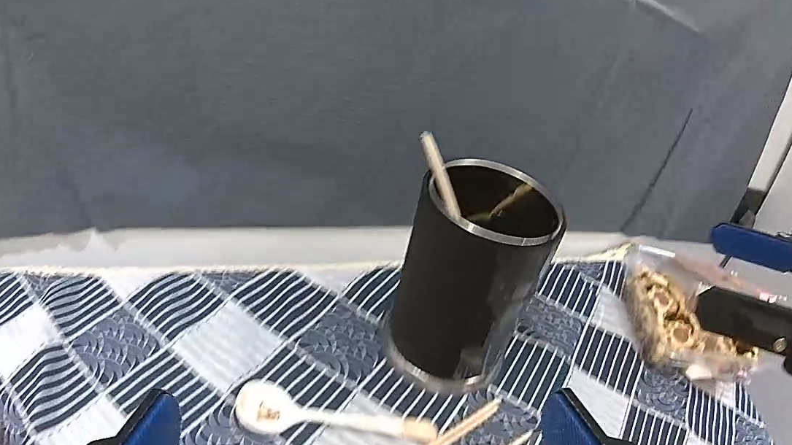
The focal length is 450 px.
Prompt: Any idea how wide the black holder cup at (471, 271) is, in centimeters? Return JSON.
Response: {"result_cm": 9.1}

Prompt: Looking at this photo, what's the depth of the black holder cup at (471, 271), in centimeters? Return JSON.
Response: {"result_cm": 28.0}

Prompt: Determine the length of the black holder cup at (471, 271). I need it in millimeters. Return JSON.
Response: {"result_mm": 187}

